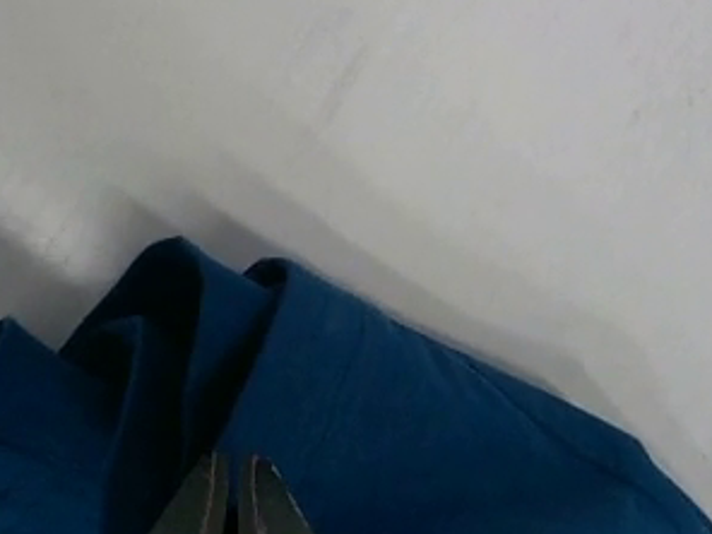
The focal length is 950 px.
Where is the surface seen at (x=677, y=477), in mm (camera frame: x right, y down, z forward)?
(97, 64, 293)

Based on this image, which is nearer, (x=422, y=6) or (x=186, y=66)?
(x=186, y=66)

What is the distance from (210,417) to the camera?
0.181 meters

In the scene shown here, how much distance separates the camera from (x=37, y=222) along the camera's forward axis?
7.15 inches

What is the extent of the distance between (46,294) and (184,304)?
2.8 centimetres

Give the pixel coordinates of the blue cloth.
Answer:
[431, 475]

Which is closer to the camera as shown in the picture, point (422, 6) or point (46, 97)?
point (46, 97)

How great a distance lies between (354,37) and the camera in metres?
0.213

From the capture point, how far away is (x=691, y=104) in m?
0.271

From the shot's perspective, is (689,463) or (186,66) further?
(689,463)

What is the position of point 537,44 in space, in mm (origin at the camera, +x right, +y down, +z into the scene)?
(43, -53, 240)

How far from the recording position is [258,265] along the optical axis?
203mm

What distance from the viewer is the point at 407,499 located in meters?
0.217

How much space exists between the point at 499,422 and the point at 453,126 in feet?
0.235

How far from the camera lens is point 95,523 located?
185 millimetres

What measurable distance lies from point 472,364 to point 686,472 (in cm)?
10.0

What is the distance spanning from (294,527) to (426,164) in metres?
0.134

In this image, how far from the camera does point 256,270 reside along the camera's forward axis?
0.203 metres
